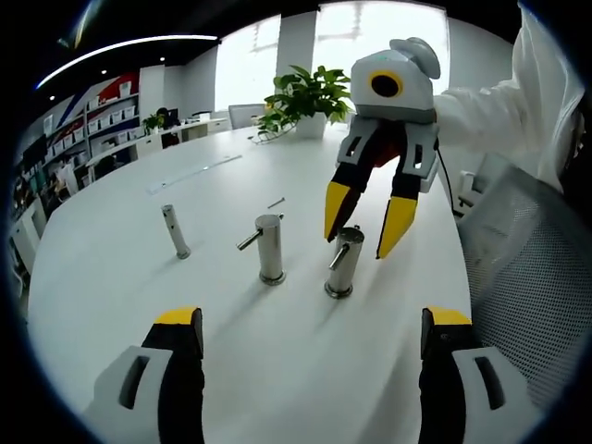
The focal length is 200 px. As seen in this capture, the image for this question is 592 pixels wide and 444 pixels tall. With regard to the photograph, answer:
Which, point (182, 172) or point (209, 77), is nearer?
point (182, 172)

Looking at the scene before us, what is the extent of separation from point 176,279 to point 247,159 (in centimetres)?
42.3

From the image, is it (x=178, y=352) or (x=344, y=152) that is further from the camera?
(x=344, y=152)

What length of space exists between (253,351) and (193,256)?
13.1 cm

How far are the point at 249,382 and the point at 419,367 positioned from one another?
0.129 m

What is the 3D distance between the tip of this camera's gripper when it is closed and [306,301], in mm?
48

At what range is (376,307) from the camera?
6.22 inches

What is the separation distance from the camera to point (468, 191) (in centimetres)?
136.3

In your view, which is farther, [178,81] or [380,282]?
[178,81]

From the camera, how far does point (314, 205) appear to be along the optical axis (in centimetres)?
30.4

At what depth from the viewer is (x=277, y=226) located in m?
0.145

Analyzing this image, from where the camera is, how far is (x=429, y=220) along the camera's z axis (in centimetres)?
29.3

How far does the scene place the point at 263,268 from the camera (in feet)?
0.556

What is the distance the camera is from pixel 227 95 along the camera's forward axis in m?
3.094

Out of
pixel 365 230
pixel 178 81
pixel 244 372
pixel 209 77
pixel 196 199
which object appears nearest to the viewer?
pixel 244 372

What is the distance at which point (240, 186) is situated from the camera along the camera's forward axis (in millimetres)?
353

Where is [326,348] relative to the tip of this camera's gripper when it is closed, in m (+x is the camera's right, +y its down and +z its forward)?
(0.010, 0.034, 0.011)

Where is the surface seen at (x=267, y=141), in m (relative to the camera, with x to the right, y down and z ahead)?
(-0.169, -0.350, 0.746)

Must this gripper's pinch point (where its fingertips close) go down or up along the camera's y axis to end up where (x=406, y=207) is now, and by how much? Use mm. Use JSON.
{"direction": "up", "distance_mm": 72}

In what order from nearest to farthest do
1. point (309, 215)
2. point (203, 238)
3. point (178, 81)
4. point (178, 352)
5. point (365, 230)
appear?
point (178, 352)
point (203, 238)
point (365, 230)
point (309, 215)
point (178, 81)

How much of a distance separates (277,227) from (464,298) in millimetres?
217

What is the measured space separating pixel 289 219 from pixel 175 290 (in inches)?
6.76

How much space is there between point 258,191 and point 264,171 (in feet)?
0.362

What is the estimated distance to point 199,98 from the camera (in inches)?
135.69

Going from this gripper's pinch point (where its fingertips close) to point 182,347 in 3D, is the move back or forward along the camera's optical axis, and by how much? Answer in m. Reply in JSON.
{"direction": "back", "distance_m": 0.057}

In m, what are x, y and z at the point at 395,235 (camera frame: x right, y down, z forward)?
(0.062, 0.007, 0.131)

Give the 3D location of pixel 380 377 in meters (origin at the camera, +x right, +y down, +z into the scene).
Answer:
(0.053, 0.112, 0.103)
